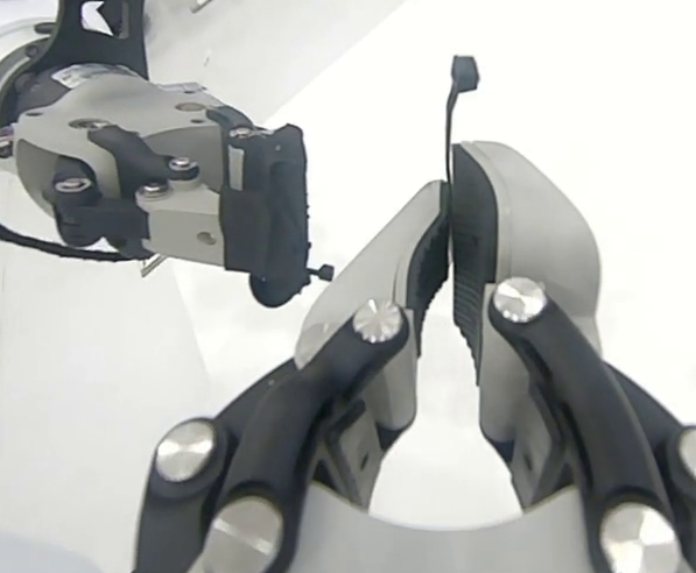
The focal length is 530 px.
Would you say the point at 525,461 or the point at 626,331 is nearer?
the point at 525,461

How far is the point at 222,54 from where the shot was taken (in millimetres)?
2207

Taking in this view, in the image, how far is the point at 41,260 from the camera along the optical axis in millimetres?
2246

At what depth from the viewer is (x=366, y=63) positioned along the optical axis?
0.620 m

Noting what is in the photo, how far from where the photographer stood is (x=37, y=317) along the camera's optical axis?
2087mm

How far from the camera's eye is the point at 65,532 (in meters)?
1.597

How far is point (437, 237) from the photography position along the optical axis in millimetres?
107

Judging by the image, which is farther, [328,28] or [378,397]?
[328,28]

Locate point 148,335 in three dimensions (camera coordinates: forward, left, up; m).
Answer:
(1.759, 0.568, -0.118)

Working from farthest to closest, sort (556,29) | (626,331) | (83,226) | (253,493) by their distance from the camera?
(556,29), (626,331), (83,226), (253,493)

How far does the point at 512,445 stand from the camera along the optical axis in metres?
0.094

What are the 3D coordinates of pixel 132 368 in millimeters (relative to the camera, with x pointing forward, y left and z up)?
(1731, 593, -205)

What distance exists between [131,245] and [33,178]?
43 millimetres

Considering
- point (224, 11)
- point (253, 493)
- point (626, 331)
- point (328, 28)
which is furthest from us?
point (224, 11)

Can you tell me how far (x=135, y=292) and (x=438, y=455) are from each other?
1.656m

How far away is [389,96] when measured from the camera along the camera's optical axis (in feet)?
1.879

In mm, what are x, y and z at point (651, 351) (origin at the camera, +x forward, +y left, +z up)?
(336, -207, -44)

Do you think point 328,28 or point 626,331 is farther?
point 328,28

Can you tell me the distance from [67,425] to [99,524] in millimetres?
344

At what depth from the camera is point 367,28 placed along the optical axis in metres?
1.756

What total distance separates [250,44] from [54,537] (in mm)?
1704

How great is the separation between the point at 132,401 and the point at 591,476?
1.733 metres

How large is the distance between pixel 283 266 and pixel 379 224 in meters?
0.332
